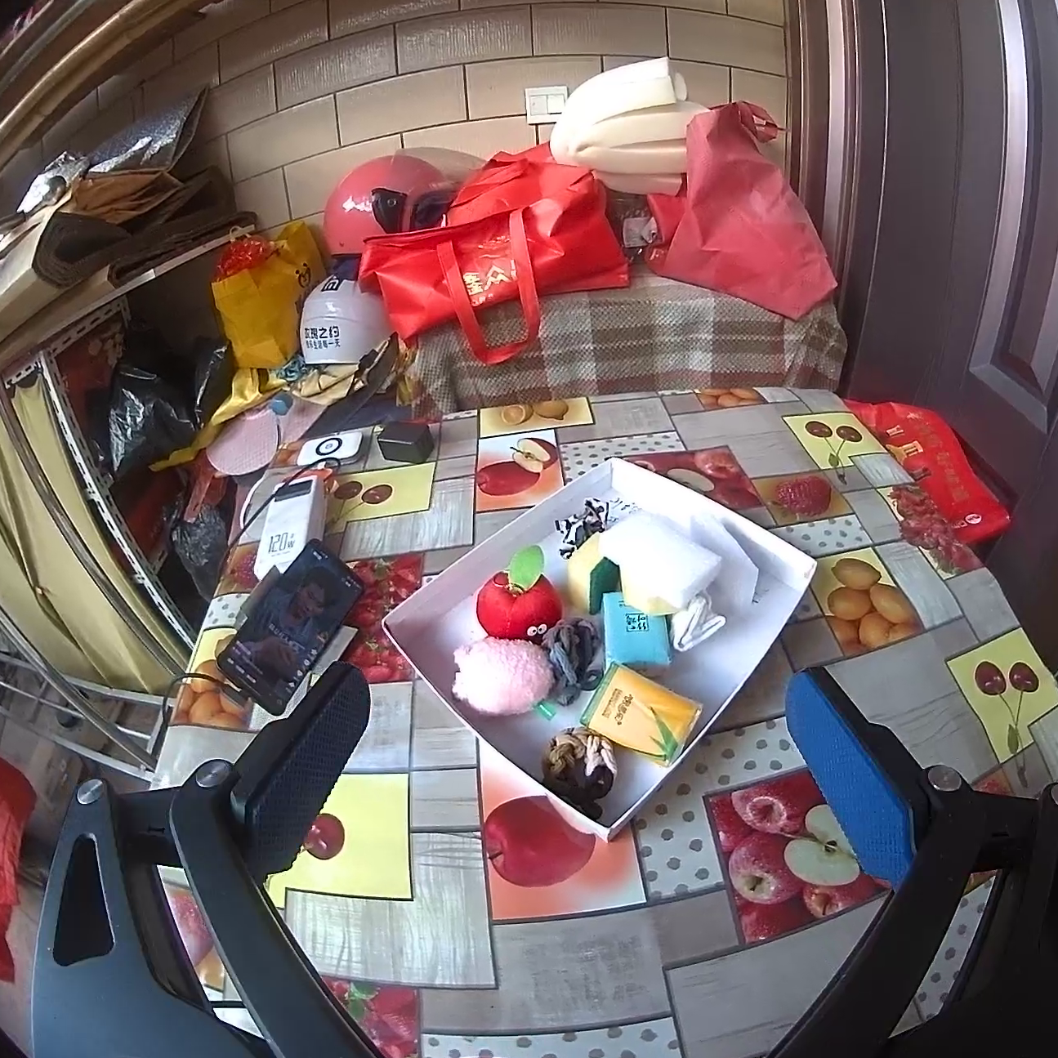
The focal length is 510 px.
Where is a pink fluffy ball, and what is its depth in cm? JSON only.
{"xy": [502, 676], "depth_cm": 35.2}
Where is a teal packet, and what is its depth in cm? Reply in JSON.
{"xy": [636, 630], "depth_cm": 39.1}
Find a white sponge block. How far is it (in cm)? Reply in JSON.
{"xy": [669, 563], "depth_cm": 37.6}
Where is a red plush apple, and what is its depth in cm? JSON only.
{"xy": [517, 604], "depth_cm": 39.7}
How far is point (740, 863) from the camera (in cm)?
27.6
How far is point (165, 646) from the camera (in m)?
0.807
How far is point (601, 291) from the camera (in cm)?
73.8
